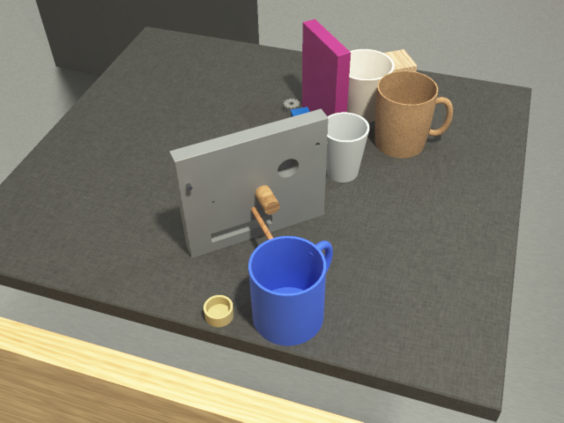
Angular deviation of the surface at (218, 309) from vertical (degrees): 89
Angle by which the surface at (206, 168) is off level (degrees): 90
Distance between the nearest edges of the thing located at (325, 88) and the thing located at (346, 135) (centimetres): 4
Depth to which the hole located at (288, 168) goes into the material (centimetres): 2
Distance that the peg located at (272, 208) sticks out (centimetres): 3
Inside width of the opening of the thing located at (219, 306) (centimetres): 3
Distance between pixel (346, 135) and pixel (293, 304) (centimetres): 35
